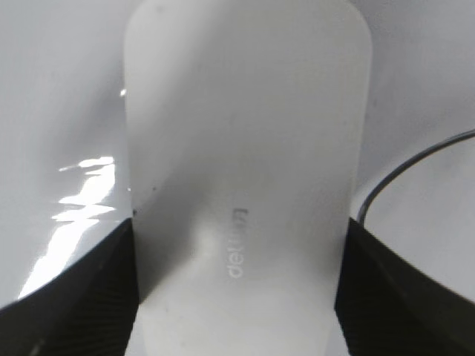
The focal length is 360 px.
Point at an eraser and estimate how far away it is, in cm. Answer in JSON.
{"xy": [245, 133], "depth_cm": 9.2}
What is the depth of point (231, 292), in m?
0.106
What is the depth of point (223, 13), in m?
0.085
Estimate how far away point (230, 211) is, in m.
0.097
